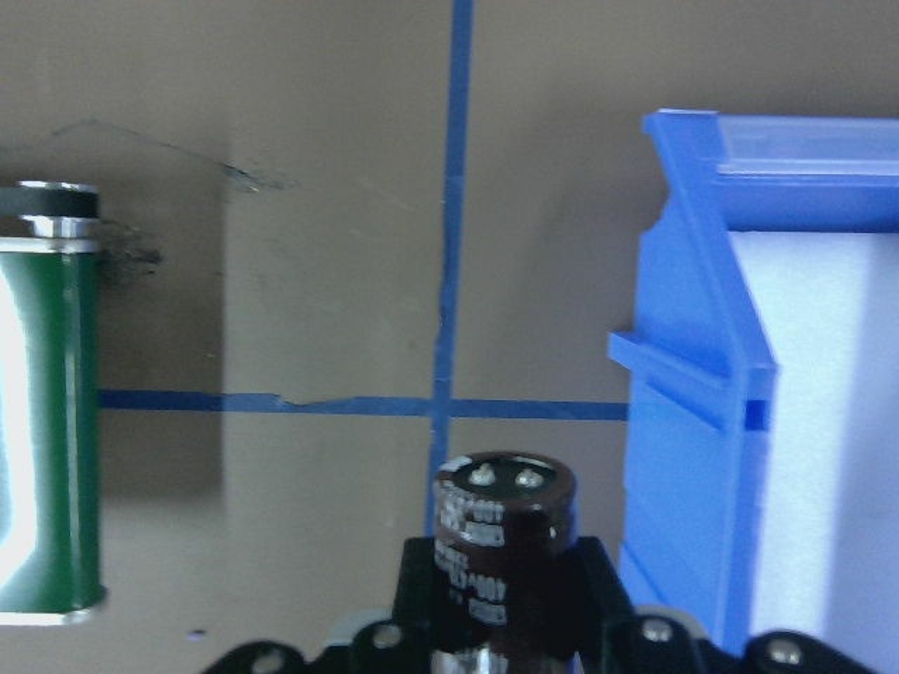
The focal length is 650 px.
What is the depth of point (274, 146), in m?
0.316
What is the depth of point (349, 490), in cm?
34.4
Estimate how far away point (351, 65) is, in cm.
31.3
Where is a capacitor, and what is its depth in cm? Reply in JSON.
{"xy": [507, 523], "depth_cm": 12.5}
